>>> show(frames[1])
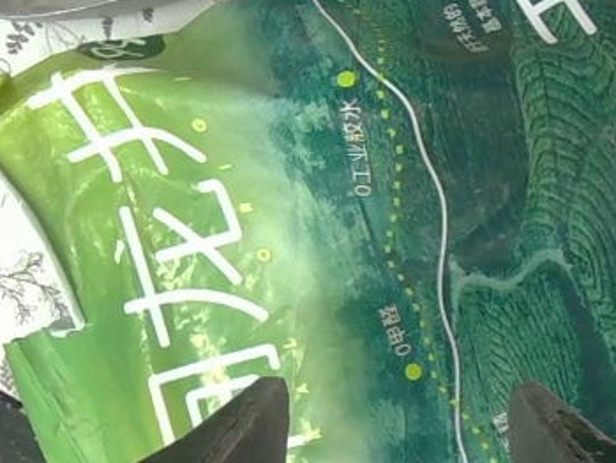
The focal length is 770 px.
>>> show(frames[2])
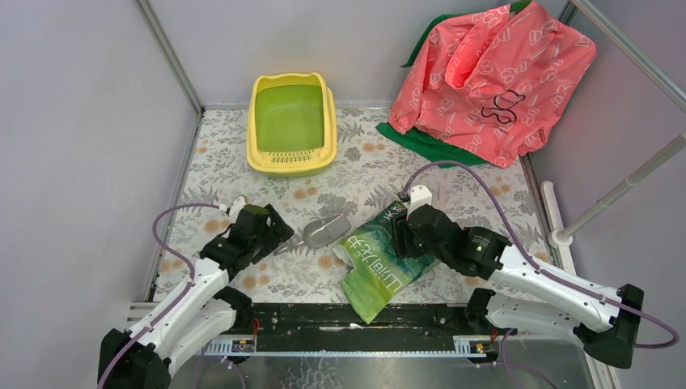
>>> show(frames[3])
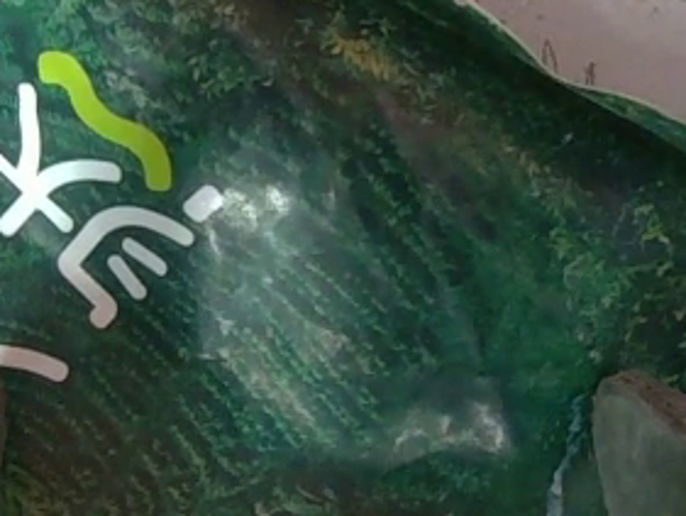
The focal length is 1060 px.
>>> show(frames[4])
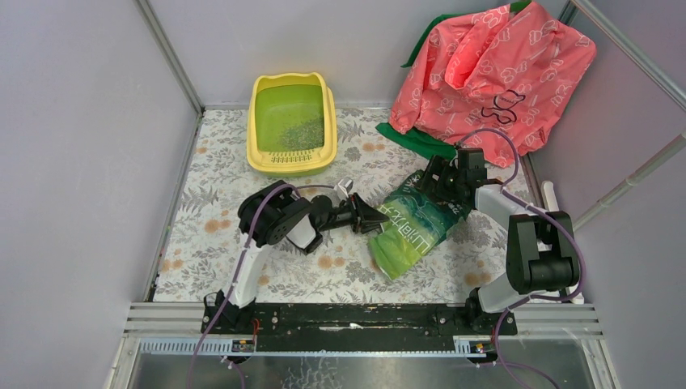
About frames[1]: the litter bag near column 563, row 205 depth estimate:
20.0cm
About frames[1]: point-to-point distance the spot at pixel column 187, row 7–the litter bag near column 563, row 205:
19.0cm
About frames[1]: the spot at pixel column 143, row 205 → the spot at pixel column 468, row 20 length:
10.6cm
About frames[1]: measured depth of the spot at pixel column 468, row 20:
21.2cm
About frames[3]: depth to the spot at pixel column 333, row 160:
14.0cm
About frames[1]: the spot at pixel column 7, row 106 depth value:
21.5cm
